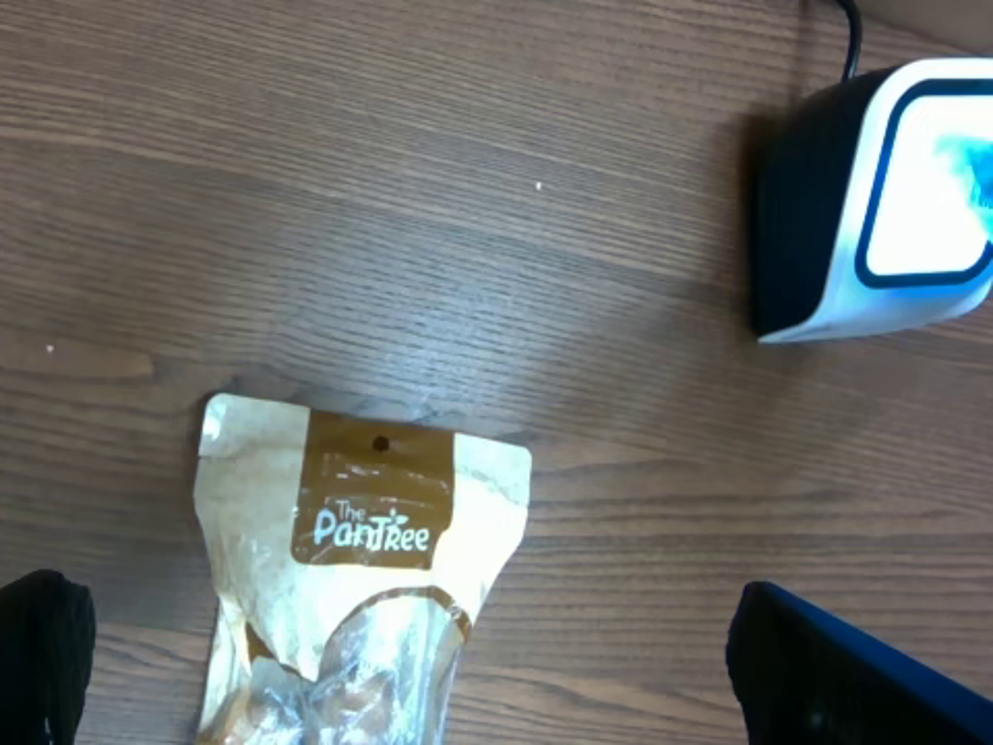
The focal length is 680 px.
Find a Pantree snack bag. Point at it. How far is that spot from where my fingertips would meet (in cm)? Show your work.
Where the fingertips would meet: at (396, 611), depth ≈ 9.5 cm
Pantree snack bag: at (363, 514), depth ≈ 28.5 cm
Forward = object depth - fingertip depth = 28.5 - 9.5 = 19.0 cm
Right of the fingertips ≈ -1.6 cm
Down from the fingertips ≈ 2.6 cm
Straight-line distance = sqrt(forward^2 + right^2 + down^2) = sqrt(19.0^2 + (-1.6)^2 + 2.6^2) = 19.2 cm
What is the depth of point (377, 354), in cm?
32.0
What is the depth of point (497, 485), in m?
0.317
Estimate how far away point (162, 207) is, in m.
0.301
